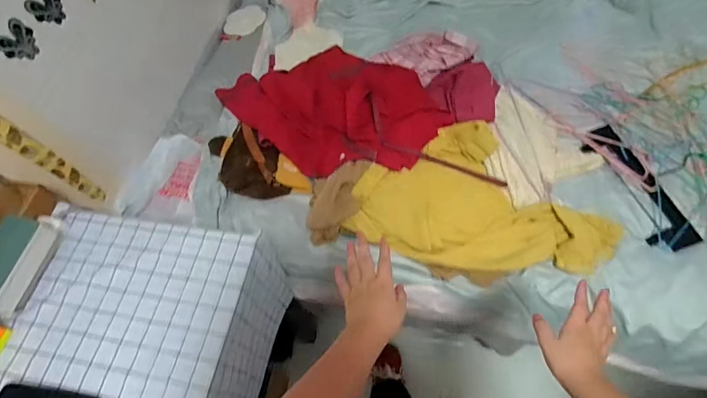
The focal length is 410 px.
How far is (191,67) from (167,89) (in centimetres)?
12.2

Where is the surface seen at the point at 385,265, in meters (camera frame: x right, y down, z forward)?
(0.044, 0.090, 0.561)

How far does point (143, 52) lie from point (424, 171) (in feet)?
2.550

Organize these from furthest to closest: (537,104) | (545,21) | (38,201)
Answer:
(545,21) → (537,104) → (38,201)

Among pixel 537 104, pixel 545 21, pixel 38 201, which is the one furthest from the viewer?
pixel 545 21

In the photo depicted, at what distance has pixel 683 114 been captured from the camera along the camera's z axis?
99.3cm

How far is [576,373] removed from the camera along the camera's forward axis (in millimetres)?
457

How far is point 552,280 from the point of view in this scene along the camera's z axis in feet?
2.855

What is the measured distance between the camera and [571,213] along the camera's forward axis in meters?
0.877

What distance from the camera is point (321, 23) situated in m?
1.242

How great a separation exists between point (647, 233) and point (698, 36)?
1.990 feet

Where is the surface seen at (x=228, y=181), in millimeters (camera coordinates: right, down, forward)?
(-318, -46, 1035)

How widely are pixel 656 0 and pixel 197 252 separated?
1362mm

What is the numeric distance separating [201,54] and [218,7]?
0.191 metres

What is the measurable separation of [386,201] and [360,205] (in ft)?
0.198

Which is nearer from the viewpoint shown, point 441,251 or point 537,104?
point 441,251

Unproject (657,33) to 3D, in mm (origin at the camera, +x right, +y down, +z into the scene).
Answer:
(820, -449, 1092)

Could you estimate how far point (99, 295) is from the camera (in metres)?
0.695

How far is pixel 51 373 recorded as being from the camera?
2.089 feet

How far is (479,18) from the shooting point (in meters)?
1.227

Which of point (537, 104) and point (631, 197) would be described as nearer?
point (631, 197)

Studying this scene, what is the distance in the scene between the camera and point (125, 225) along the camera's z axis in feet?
2.478

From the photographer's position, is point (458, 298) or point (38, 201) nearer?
point (38, 201)
